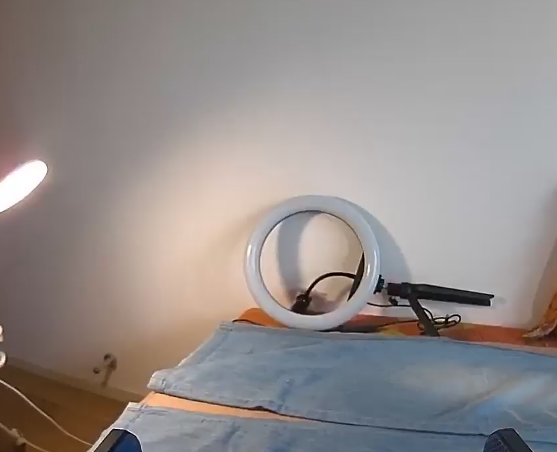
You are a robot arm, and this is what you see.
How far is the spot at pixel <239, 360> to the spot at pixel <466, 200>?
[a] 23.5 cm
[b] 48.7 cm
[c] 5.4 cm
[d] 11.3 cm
[b]
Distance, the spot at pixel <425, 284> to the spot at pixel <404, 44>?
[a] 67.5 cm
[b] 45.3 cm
[b]
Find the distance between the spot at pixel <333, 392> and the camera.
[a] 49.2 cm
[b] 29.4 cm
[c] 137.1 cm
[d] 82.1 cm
[a]
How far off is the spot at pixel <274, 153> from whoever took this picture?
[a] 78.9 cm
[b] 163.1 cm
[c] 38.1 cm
[a]
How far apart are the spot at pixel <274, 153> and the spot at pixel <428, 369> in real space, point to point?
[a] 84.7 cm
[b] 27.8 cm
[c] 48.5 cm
[c]
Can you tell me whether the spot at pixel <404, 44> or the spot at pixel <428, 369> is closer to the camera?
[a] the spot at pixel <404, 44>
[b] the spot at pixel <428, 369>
[b]
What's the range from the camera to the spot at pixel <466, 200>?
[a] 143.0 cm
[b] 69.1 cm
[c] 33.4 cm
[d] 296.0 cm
[b]
